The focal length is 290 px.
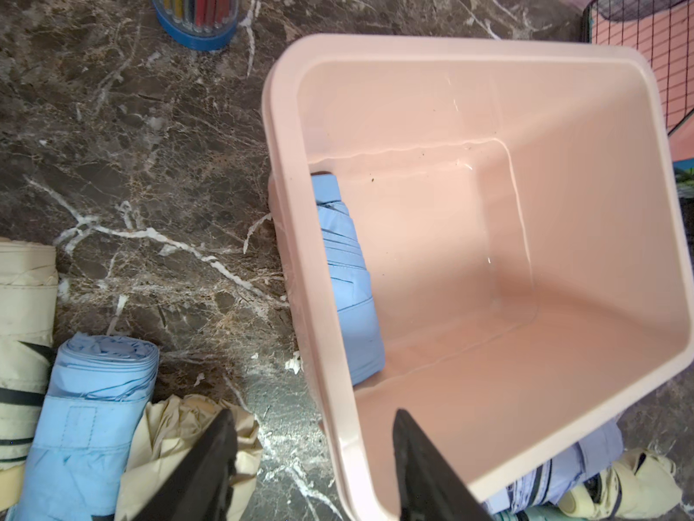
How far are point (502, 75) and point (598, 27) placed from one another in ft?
1.406

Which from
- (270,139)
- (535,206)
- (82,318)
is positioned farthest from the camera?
(535,206)

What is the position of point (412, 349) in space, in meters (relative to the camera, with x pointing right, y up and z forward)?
(0.063, -0.083, 0.301)

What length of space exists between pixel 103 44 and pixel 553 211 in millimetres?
415

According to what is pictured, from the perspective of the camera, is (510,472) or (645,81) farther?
(645,81)

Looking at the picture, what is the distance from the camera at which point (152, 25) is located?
0.733ft

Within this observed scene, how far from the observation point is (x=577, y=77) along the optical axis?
0.232m

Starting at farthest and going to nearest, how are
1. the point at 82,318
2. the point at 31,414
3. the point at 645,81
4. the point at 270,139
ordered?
the point at 645,81, the point at 82,318, the point at 31,414, the point at 270,139

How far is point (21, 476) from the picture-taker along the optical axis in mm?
159

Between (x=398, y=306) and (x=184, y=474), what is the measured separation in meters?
0.257

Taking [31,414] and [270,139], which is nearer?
[270,139]

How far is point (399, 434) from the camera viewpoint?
90 mm

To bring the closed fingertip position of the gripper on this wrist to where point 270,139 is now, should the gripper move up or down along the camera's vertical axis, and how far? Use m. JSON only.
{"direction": "up", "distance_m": 0.098}

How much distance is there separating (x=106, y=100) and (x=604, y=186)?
0.411 metres

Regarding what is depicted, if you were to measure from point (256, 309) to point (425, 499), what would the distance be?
0.661ft

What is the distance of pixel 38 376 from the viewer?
0.164 meters

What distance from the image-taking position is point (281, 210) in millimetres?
122

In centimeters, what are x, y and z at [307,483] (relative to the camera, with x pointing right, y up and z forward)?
(-3.7, -18.7, 25.9)

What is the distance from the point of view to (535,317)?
327mm

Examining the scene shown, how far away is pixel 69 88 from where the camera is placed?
0.197 metres

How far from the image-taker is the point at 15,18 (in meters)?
0.185

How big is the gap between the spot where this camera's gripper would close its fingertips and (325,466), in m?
0.214

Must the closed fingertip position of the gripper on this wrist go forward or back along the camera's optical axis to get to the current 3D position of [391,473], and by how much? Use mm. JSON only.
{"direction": "forward", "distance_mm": 69}

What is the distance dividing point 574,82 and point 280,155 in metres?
0.244

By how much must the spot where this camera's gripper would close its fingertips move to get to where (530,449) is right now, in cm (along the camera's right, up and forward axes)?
(11.4, -5.0, 8.5)

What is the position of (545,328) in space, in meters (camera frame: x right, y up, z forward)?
(0.188, -0.062, 0.307)
